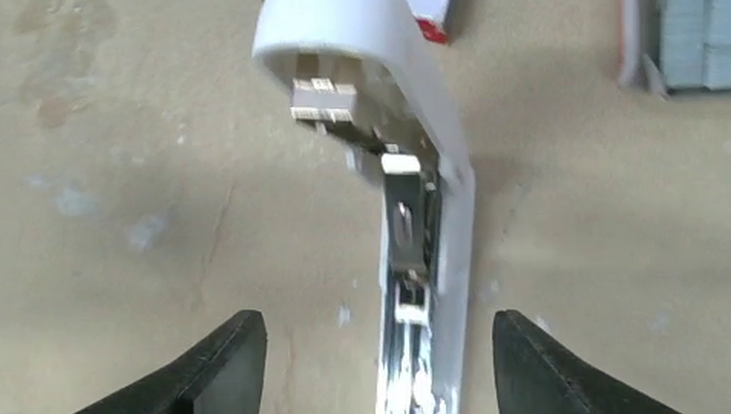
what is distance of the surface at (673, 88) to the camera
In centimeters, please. about 20.0 cm
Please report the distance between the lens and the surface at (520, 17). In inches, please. about 8.5 in
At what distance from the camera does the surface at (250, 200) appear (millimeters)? about 253 mm
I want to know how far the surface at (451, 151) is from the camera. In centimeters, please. about 17.7 cm
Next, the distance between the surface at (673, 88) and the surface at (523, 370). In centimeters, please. about 12.6 cm
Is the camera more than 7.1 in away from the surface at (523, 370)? nope
